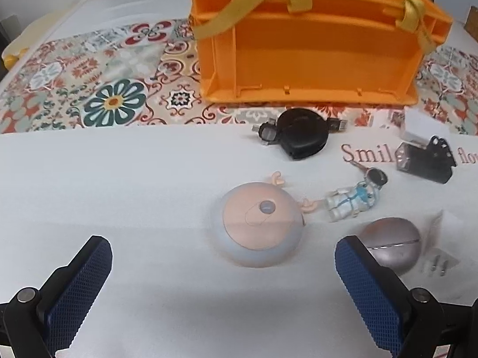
The real-world width of the pink round gadget is close to 6.8 centimeters.
In camera coordinates, the orange crate near <345, 49> has a depth of 25.4 centimeters.
The distance from the camera to the astronaut keychain near <343, 203> is 21.7 centimeters.
Relative to the camera, the pink round gadget sits at a depth of 19.6 centimeters.
The actual distance between the pink round gadget near <257, 220> and the astronaut keychain near <343, 203> is close to 8.2 centimeters.
